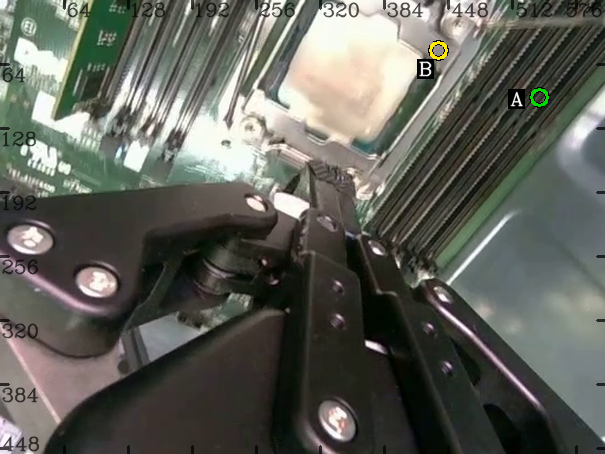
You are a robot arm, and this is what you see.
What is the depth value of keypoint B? Around 6.7 inches.
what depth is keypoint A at Around 7.3 inches.
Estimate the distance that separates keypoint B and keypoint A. Around 1.9 inches.
